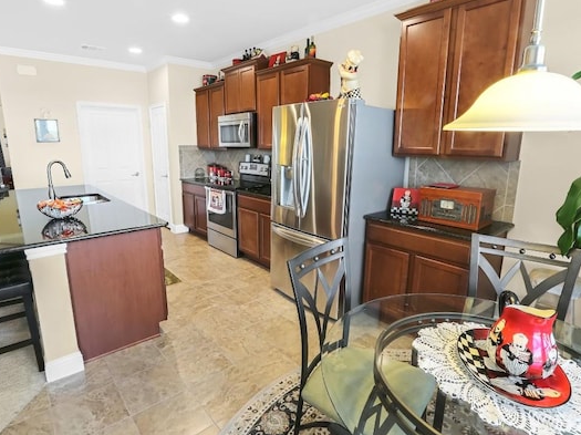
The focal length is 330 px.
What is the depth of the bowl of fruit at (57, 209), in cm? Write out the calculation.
Endpoints: (36, 207), (82, 205)
True span ≈ 32.6 cm
Span in pixels = √((82 − 36)² + (207 − 205)²) = 46 px
Depth = focal length × true span / span in pixels = 330 × 32.6 / 46 = 233.9 cm
